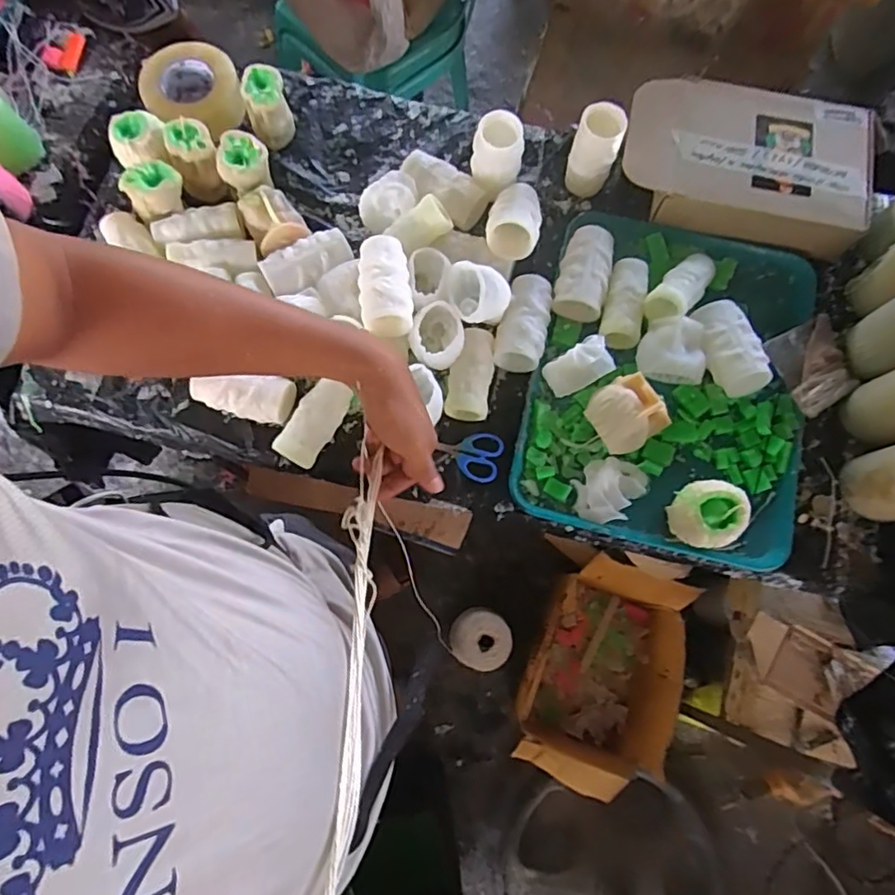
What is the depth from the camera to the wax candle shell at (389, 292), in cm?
72.2
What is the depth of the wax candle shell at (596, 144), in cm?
77.6
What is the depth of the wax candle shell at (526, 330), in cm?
75.5
